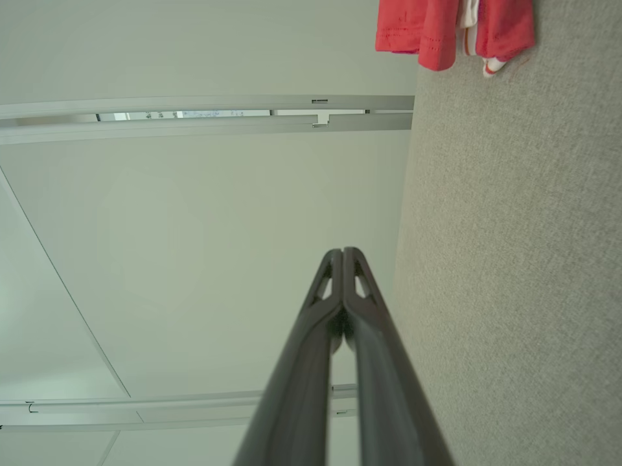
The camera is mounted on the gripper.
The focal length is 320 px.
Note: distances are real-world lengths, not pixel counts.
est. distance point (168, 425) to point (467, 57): 1.591 m.
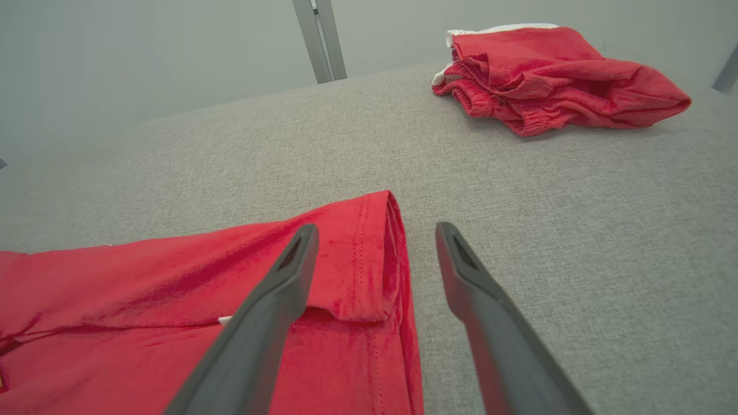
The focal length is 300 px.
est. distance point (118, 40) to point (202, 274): 0.755 m.
